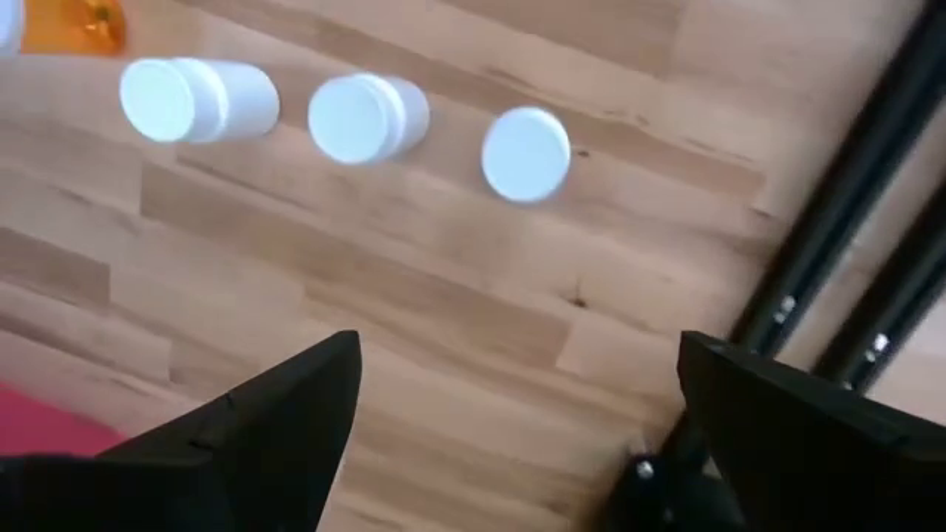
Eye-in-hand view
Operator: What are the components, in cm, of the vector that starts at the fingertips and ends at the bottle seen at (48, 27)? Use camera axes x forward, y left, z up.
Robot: [12.0, 22.0, 13.4]
